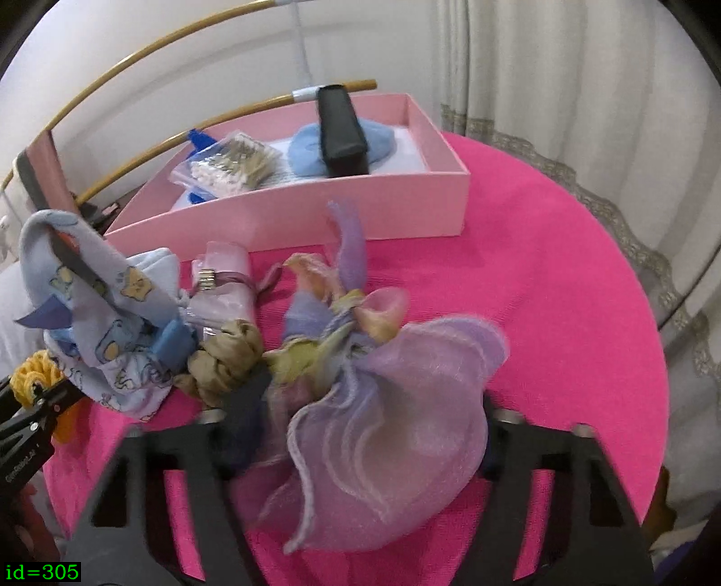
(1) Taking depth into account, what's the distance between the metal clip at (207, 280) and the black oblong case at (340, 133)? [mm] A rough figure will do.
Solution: 132
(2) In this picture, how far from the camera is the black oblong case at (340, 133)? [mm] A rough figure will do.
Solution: 173
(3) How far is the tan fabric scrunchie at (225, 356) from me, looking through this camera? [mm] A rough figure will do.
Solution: 97
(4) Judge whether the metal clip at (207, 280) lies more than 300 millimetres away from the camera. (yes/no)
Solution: No.
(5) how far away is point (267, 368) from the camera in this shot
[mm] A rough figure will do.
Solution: 99
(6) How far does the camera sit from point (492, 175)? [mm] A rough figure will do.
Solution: 229
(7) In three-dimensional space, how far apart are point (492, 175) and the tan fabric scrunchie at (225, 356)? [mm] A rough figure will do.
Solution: 264
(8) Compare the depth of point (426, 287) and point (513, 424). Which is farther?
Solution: point (426, 287)
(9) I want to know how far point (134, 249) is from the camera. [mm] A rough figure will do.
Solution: 171
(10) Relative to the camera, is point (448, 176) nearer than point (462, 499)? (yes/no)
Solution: No.
